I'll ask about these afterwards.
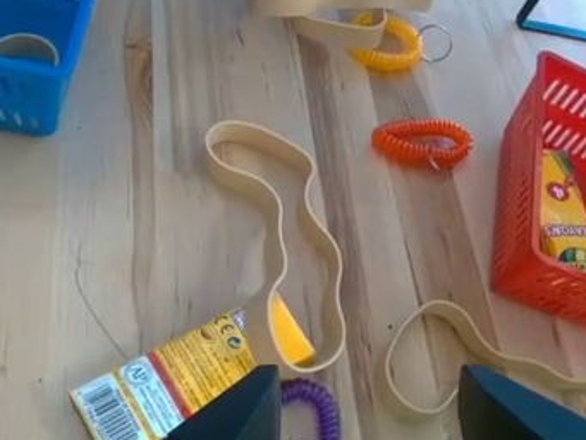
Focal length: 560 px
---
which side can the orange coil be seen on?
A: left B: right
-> B: right
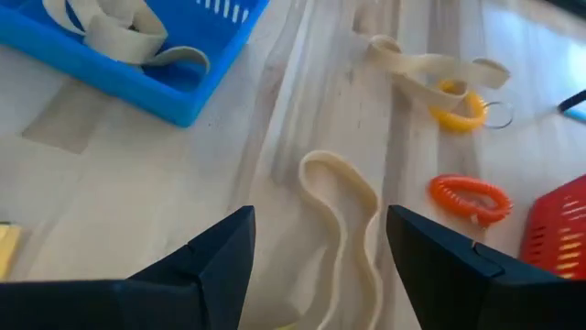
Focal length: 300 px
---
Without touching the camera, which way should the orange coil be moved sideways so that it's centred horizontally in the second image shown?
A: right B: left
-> B: left
